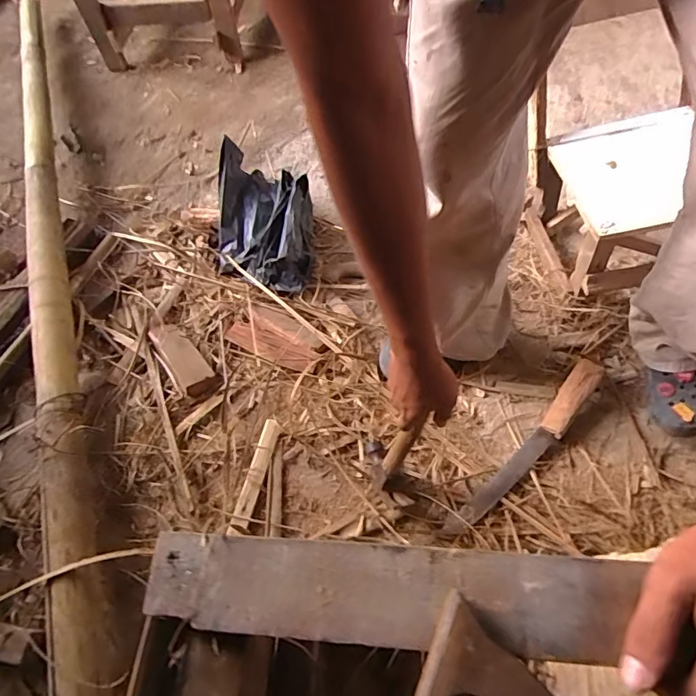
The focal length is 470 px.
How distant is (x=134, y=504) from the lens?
2.625 feet

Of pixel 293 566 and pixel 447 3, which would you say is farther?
pixel 447 3

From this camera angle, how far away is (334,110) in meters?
0.326

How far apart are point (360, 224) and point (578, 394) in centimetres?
59.2

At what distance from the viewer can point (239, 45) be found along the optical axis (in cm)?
152.4

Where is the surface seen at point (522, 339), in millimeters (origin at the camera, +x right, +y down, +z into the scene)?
(356, -17, 961)

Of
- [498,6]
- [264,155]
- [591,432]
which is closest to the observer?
[498,6]

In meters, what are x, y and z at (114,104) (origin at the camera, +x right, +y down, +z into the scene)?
(-0.745, -0.776, 1.513)

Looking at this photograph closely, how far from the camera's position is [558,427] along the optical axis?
0.777 metres

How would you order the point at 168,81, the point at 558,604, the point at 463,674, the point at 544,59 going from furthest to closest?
the point at 168,81, the point at 544,59, the point at 558,604, the point at 463,674

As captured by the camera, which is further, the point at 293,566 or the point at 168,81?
the point at 168,81

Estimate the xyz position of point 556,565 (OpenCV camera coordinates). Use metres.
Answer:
(0.131, 0.136, 0.292)

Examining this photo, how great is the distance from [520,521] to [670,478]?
0.829ft

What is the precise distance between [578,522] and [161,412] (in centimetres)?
73.6

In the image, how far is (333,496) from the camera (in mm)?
789

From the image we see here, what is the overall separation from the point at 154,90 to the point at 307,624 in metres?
1.702

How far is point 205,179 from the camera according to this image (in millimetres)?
1287

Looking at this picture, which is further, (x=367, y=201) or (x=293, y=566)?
(x=367, y=201)

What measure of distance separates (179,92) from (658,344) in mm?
1515

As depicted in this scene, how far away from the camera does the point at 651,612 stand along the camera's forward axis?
0.258 metres

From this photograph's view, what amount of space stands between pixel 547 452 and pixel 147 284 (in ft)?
2.961

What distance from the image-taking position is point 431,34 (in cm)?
46.8

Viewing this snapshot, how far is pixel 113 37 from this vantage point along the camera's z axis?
1.516m
